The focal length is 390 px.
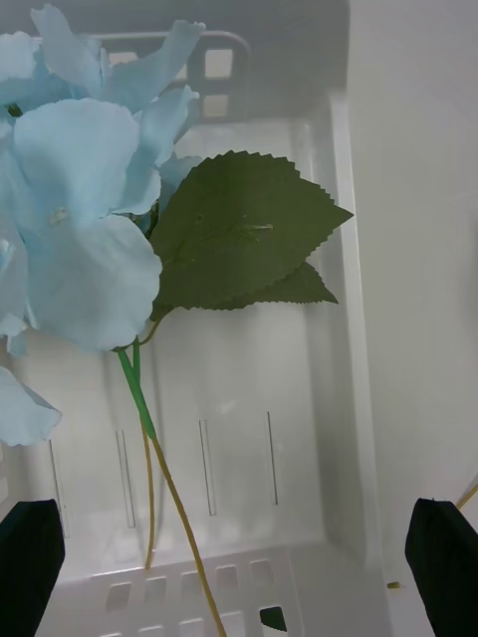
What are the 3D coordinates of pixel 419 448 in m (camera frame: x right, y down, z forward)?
(0.151, 0.107, 0.320)

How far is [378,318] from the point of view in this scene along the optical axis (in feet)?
1.016

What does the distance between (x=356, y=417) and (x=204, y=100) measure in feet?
0.760

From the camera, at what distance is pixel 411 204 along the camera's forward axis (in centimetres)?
30.6

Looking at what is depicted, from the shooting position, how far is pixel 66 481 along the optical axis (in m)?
0.282

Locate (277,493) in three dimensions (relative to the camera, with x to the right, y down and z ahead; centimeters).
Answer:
(3.1, 13.5, 30.0)

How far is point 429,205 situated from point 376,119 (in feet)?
0.258

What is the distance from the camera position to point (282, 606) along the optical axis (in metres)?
0.248

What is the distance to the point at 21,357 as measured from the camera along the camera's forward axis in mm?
275

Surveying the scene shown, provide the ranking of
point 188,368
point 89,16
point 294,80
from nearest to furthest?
point 89,16 < point 294,80 < point 188,368

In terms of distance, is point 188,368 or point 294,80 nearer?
point 294,80

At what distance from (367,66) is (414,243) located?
0.461 feet

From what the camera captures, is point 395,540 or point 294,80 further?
point 395,540

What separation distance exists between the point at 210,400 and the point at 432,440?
0.188 meters

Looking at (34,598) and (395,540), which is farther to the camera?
(395,540)

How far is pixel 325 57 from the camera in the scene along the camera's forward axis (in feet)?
0.712

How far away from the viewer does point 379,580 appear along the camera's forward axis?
0.260 meters

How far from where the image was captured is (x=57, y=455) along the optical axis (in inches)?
11.04

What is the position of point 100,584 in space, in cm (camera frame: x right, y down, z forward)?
(-9.9, 19.2, 27.8)

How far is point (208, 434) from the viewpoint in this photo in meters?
0.292

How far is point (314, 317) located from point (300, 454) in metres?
0.107

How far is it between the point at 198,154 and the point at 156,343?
138mm

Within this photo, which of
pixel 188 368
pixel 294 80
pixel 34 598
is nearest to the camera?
pixel 34 598
